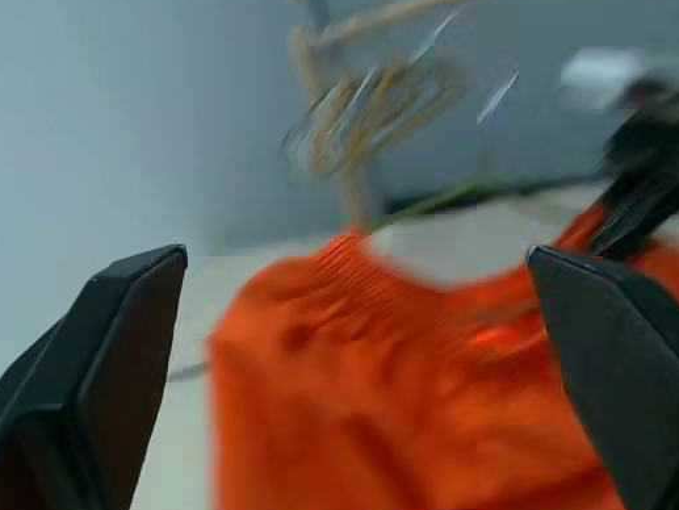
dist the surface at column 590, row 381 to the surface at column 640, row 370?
0.015 meters
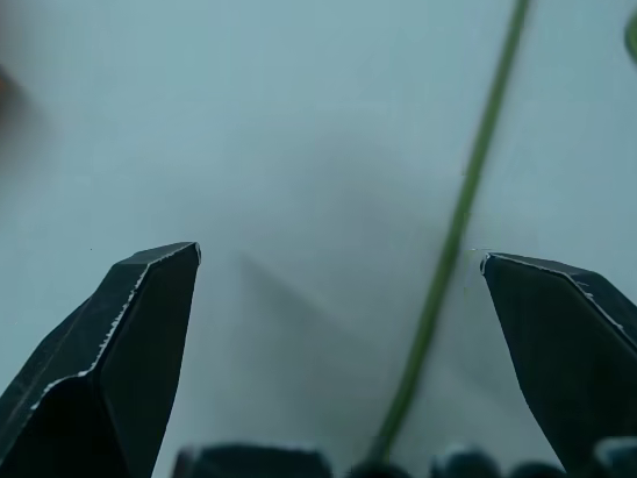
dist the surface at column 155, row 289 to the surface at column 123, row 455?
0.024 meters
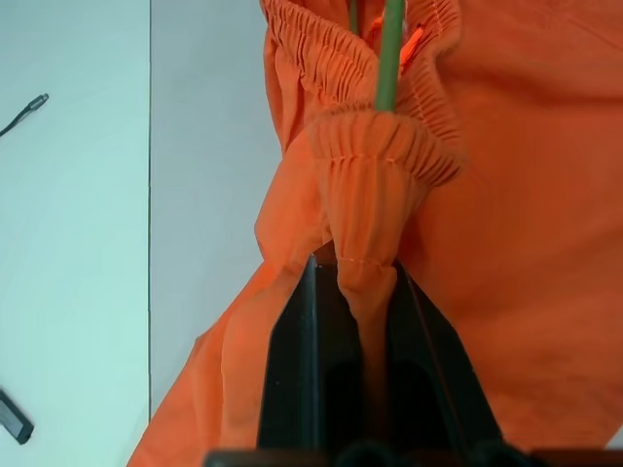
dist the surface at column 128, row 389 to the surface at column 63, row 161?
0.265 meters
